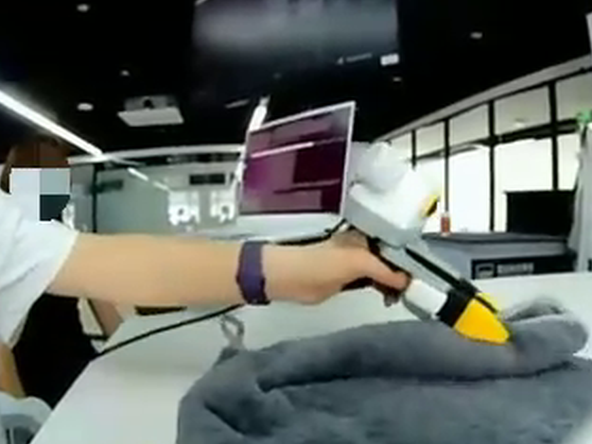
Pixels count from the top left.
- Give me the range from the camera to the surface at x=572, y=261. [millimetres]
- Somewhere near 2249 mm.
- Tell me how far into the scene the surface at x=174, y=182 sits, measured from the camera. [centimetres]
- 613.7 cm or so.
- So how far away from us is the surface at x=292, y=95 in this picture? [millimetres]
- 832 mm from the camera.
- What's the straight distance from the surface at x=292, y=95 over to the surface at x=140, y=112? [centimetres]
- Roughly 490.1 cm.
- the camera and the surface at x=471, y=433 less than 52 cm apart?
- yes
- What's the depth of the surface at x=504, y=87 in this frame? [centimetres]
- Approximately 394.1 cm.
